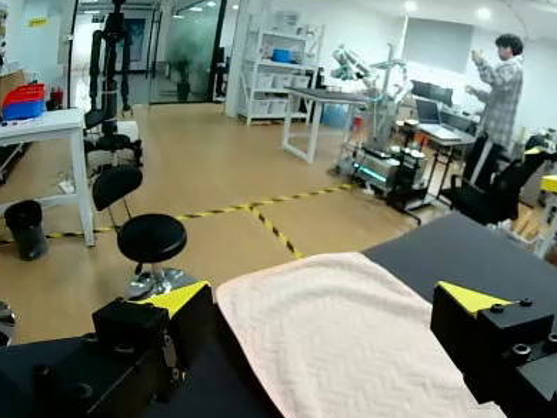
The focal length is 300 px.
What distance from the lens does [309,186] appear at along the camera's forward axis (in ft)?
8.26

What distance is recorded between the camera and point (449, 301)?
0.10 metres

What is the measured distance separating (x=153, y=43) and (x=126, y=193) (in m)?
3.68

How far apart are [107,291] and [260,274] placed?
1147mm

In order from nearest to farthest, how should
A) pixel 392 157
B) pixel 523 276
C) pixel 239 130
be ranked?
pixel 523 276 → pixel 392 157 → pixel 239 130

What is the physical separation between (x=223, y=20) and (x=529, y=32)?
4435 millimetres

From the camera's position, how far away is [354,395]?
310 mm

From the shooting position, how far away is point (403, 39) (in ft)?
13.23

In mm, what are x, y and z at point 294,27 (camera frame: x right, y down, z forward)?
(156, -2344, 3426)

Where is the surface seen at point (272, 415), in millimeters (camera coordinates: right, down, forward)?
(-16, 231, 280)

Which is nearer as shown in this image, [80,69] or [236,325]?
[236,325]

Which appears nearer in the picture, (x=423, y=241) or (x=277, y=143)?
(x=423, y=241)

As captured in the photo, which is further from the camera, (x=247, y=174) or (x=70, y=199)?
(x=247, y=174)

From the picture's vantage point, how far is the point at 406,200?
7.889ft

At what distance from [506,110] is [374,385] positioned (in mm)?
2209

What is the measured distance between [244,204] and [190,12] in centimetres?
347.2

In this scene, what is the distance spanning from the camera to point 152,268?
1.32 meters

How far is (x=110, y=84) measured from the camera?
217.0 cm

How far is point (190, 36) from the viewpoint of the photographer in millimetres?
3933

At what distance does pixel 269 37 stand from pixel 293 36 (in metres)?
0.32

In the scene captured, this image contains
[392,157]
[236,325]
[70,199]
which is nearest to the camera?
[236,325]

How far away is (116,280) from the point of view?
1.33 meters

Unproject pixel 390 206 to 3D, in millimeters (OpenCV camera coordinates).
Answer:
(913, -11, 2361)
